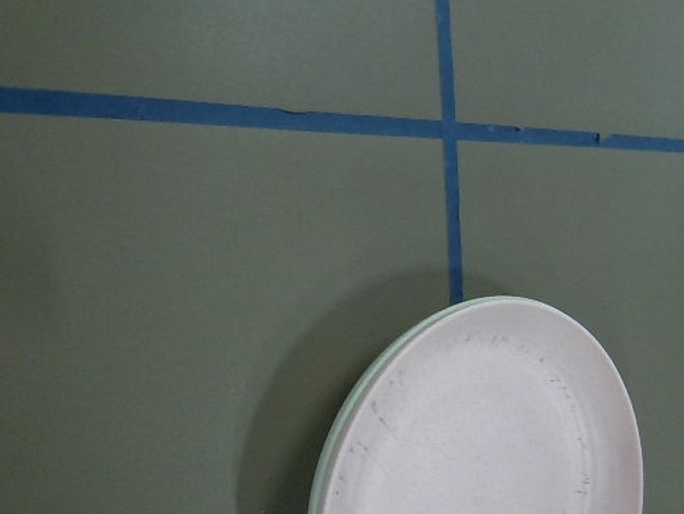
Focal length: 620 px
I'd like the distance from the camera to the surface at (368, 261). Report lengths in cm.
Answer: About 32 cm.
What depth does the camera see the surface at (12, 415) at? Report lengths in cm.
Answer: About 25 cm.
Who's closer to the camera, the surface at (446, 337) or the surface at (131, 191)?
Answer: The surface at (131, 191).
Which is farther away in this picture, the surface at (597, 100) or the surface at (244, 143)?
Answer: The surface at (597, 100).
distance camera the surface at (278, 270)
Report lengths in cm.
Answer: About 30 cm.
